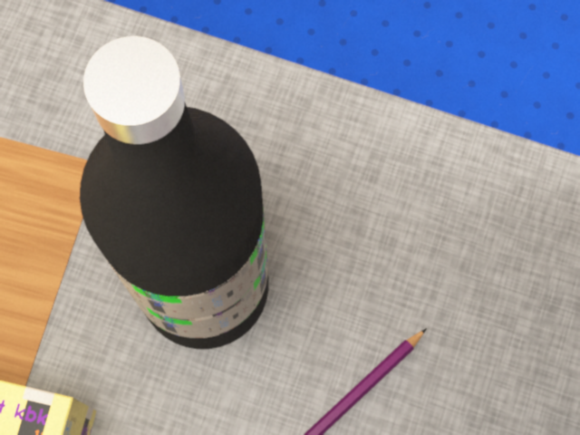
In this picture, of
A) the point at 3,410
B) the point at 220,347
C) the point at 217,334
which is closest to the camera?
the point at 3,410

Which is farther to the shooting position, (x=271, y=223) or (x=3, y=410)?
(x=271, y=223)

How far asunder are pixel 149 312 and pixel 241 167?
0.440 ft

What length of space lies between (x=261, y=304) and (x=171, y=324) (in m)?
0.07

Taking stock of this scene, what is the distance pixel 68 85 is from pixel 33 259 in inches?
4.41

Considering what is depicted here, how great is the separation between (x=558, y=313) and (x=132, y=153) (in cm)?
34.4

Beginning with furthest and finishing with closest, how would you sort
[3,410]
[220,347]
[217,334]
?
[220,347] > [217,334] > [3,410]

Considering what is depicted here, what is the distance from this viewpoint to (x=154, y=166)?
36.4 centimetres

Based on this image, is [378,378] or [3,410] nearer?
[3,410]

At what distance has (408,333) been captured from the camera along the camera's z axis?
2.005 feet

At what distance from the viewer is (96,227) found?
42.6cm

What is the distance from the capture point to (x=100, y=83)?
0.33 metres

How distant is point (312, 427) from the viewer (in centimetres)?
59.2

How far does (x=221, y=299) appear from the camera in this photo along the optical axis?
0.49 m

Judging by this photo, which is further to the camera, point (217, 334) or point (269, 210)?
point (269, 210)

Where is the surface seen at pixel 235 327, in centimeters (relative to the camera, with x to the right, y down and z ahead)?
(-3.0, 6.0, 57.3)

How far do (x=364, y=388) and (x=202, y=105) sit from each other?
0.20 meters

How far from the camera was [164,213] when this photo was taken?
397 mm

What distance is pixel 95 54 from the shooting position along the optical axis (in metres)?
0.33

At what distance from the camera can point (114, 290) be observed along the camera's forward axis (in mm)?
618

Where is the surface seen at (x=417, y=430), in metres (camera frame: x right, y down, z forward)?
(0.072, 0.121, 0.596)

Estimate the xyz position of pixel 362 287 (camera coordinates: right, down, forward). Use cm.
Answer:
(4.3, 4.1, 61.8)

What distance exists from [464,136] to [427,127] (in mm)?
23
